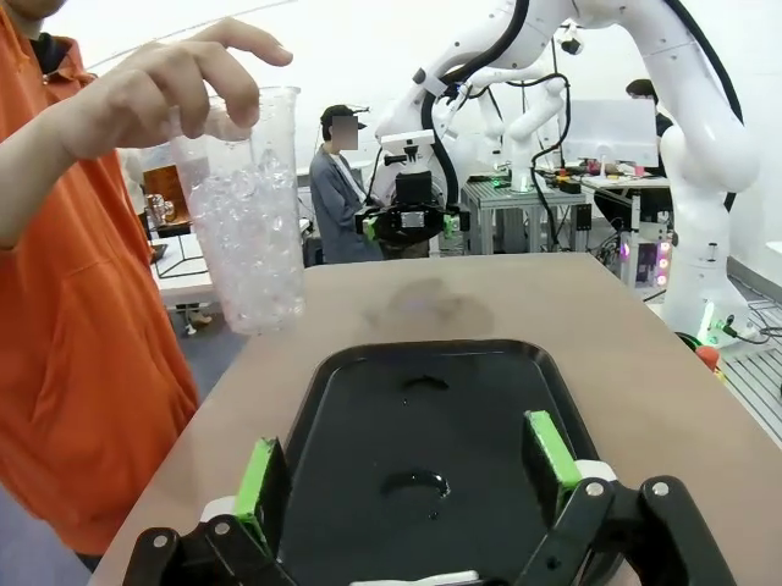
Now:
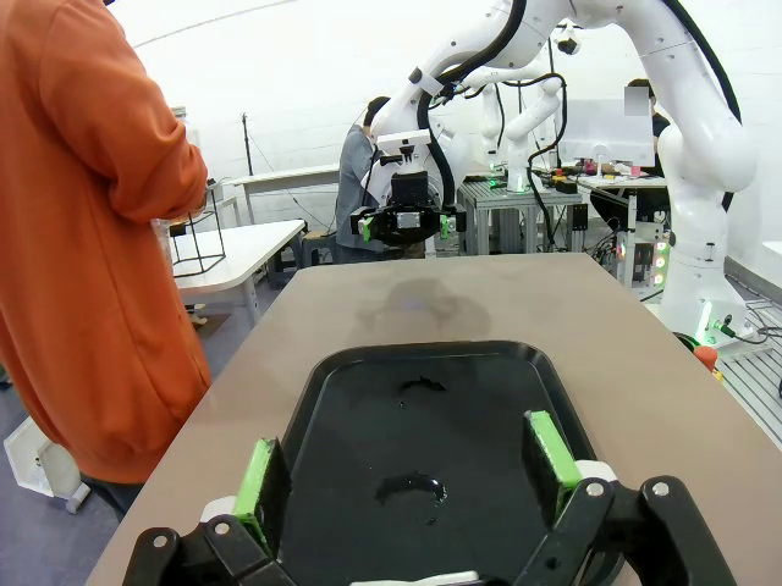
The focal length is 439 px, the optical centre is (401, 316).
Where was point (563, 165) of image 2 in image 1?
[567, 165]
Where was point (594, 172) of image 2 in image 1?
[598, 172]
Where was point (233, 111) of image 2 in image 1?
hidden
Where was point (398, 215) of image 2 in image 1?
[403, 215]
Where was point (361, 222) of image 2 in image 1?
[365, 222]
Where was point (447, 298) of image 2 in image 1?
[451, 297]
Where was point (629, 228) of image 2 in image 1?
[633, 229]
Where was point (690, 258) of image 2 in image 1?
[693, 258]
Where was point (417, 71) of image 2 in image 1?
[420, 72]
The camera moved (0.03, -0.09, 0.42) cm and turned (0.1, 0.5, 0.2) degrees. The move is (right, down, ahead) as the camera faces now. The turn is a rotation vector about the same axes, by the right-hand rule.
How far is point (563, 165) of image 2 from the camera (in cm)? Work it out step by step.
Same point in image 1: (567, 165)
Lens distortion: too large to triangulate
Depth by eye ≈ 263.1 cm
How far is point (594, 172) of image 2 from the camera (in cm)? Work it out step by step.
Same point in image 1: (598, 172)
Lens distortion: too large to triangulate
Depth by eye ≈ 235.7 cm
